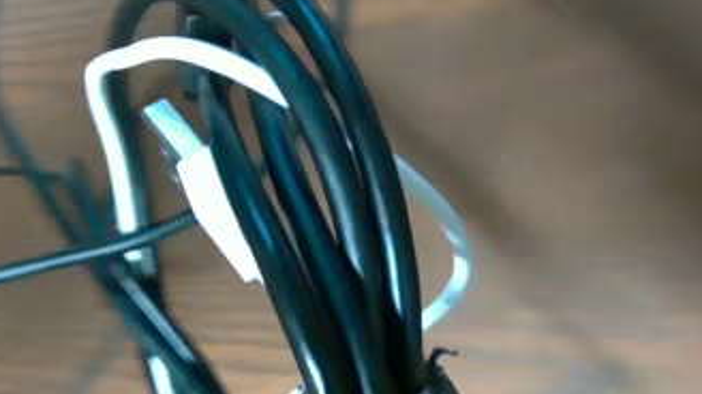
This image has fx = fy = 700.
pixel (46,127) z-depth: 437 mm
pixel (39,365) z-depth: 385 mm
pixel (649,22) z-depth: 311 mm
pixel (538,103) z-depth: 320 mm
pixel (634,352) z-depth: 275 mm
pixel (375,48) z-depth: 362 mm
